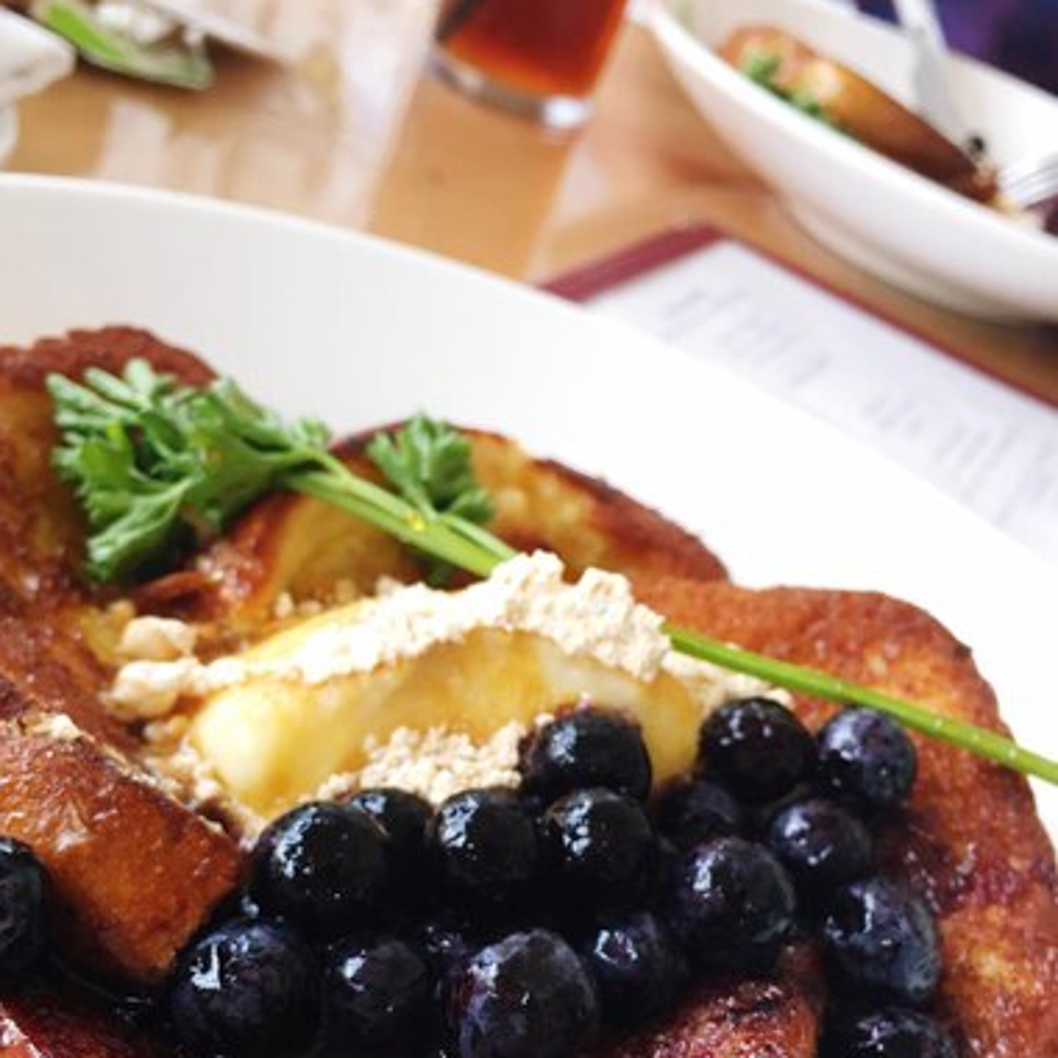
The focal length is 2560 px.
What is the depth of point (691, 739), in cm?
29.9
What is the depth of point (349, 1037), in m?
0.259
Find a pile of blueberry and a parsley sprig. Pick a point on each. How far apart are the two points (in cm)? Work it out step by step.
Pile of blueberry: at (513, 925), depth ~ 26.9 cm
Parsley sprig: at (238, 460), depth ~ 31.7 cm
Offset in the image plane ~ 6.3 cm
Depth offset = 31.7 - 26.9 = 4.8 cm
Distance = sqrt(offset in the image plane**2 + depth offset**2) = sqrt(6.3**2 + 4.8**2) = 7.9 cm
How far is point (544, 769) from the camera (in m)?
0.282
